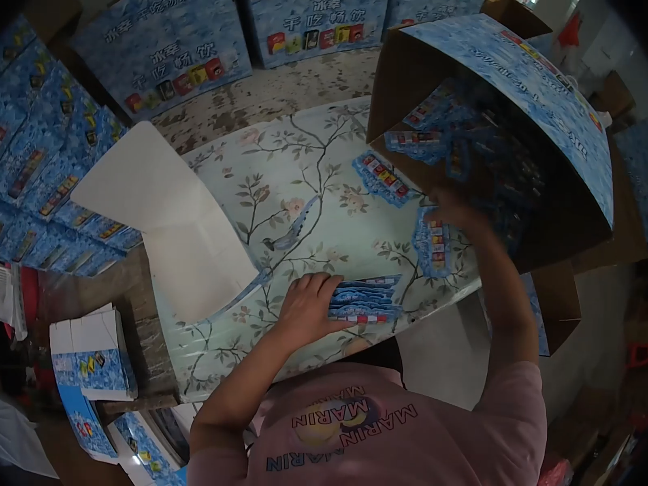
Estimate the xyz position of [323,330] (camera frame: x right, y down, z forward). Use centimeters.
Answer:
(-0.1, 13.6, 37.0)

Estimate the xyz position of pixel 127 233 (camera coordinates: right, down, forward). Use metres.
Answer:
(-0.424, -0.024, 0.418)

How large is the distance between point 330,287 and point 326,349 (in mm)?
131

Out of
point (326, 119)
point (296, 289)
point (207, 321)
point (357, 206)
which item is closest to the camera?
point (296, 289)

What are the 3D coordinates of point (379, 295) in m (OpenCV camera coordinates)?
(0.094, 0.089, 0.410)

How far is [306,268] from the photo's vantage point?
1.576 ft

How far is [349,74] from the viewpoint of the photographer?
632 mm

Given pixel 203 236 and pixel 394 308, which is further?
pixel 203 236

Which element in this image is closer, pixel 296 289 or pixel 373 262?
pixel 296 289

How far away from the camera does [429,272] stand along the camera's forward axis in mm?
474

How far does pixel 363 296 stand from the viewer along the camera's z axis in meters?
0.40

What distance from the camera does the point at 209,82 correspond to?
23.14 inches

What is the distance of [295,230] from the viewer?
1.644ft

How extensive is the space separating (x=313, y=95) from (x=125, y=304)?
0.73 m

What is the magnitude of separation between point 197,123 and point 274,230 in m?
0.43

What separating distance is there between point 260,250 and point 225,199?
0.15m

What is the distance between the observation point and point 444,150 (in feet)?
1.70

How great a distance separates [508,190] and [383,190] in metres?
0.33

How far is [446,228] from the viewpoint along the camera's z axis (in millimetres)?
480

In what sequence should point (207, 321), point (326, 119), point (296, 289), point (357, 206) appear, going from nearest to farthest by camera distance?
point (296, 289) < point (207, 321) < point (357, 206) < point (326, 119)

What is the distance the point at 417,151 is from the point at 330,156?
204mm

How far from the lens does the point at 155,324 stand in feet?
1.45

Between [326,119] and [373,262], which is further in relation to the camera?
[326,119]
